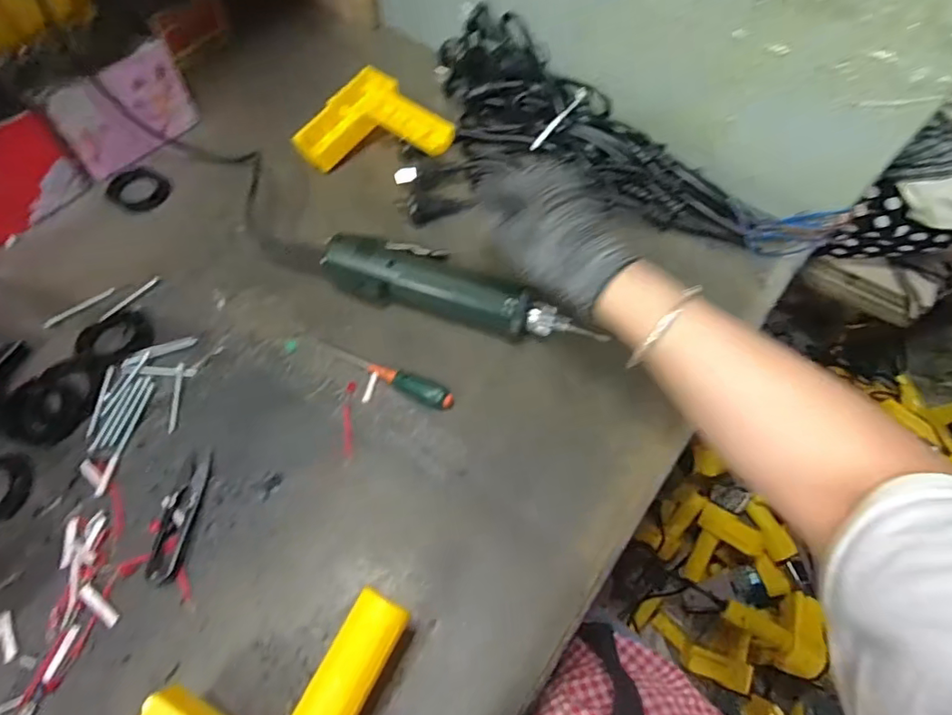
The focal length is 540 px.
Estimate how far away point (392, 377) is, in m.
0.439
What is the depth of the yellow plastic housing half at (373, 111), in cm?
55.5
